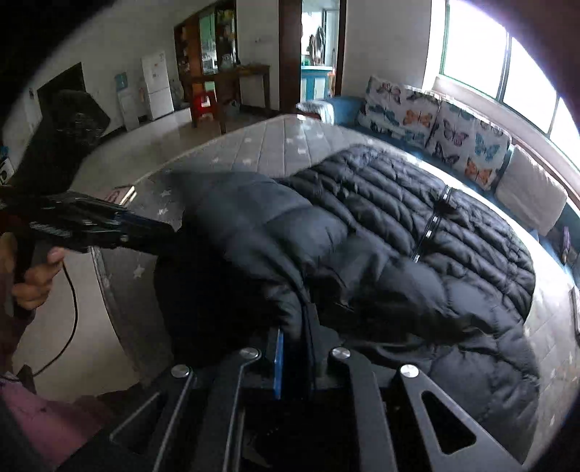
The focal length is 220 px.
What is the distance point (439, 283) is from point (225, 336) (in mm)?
205

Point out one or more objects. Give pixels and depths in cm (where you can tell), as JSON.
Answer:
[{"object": "wooden desk", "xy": [232, 78]}, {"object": "red stool", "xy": [203, 103]}, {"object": "bright window", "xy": [508, 61]}, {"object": "white fridge", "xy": [156, 85], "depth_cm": 236.0}, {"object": "black cable", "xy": [76, 316]}]

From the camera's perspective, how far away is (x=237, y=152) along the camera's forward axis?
0.49 metres

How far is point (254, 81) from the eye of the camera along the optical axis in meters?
2.41

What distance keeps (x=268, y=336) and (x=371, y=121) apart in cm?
203.2

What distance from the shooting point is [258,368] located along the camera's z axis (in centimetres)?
7.2

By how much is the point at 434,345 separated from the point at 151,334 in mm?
289

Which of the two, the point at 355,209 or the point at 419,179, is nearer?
the point at 355,209

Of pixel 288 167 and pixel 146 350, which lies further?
pixel 288 167

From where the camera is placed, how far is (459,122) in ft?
3.64

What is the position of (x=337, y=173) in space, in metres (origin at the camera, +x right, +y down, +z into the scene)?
(0.070, -0.116, 0.309)

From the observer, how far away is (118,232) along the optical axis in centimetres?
16.2

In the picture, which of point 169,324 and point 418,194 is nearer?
point 169,324

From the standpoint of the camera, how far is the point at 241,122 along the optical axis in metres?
2.70

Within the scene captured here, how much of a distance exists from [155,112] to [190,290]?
4.09 meters

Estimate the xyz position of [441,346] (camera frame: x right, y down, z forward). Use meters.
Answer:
(0.136, 0.086, 0.152)

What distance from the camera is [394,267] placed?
196 millimetres

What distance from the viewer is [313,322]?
100 millimetres
